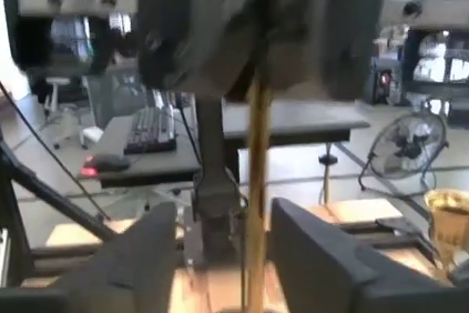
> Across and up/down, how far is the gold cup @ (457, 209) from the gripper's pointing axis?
right 5.9 inches, then down 2.1 inches
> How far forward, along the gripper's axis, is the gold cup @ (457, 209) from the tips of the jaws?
3.8 inches
